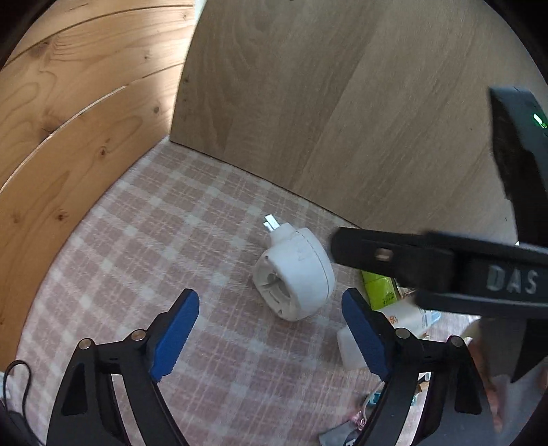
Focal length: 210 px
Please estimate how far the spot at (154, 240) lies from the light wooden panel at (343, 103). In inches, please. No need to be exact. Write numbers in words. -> Nine inches
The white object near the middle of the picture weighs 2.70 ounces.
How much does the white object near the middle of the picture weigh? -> It weighs 2.70 ounces.
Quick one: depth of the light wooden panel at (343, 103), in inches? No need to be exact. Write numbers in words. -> Seven inches
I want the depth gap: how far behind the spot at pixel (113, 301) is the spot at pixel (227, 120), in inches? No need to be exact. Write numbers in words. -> Four inches
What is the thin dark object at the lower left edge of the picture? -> A black cable
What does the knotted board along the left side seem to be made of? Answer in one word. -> Wood
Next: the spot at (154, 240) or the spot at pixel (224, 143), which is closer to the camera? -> The spot at (154, 240)
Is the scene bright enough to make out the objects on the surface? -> Yes, the lighting is bright enough to see the objects clearly.
